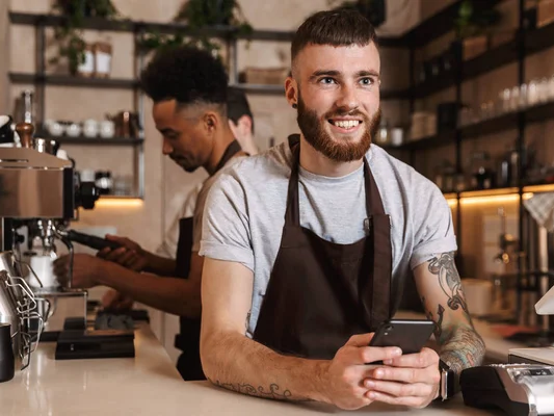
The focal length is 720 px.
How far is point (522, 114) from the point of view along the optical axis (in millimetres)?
4173

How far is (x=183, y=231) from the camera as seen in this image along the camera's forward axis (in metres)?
2.51

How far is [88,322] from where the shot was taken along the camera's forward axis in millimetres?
2345

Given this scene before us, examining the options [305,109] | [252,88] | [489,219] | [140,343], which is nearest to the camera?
[305,109]

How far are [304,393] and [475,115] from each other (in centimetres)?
385

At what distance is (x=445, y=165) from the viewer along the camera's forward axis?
5173 millimetres

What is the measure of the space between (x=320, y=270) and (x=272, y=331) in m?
0.17

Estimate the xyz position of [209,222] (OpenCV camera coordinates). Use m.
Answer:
(-0.15, 0.03, 1.58)

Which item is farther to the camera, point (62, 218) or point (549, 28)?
point (549, 28)

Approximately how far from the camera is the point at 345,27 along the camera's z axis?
1547mm

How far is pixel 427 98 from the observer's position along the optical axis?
584 cm

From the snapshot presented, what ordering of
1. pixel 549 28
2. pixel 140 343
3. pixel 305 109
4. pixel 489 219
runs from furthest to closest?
pixel 489 219 → pixel 549 28 → pixel 140 343 → pixel 305 109

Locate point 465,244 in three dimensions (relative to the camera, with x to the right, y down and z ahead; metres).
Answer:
(1.37, 0.27, 5.23)

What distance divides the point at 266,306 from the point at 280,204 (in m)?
0.23

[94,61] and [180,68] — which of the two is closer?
[180,68]

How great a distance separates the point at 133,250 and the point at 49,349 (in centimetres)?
82

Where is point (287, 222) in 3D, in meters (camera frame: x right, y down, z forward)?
(0.02, 0.03, 1.61)

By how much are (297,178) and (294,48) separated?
30 centimetres

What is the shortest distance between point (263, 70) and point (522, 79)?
2.06 metres

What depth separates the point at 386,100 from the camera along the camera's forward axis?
240 inches

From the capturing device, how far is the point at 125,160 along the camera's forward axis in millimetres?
5553

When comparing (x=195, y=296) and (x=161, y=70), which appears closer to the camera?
(x=195, y=296)

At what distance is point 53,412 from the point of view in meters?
1.22
